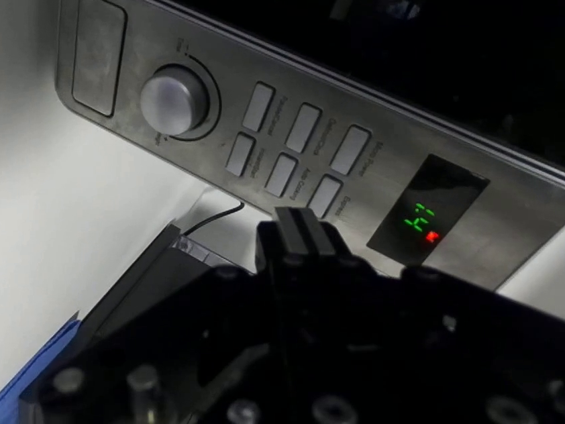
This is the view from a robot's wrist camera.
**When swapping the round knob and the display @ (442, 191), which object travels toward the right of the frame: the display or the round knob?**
the round knob

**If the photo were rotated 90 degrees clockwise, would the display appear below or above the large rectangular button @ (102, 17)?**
below

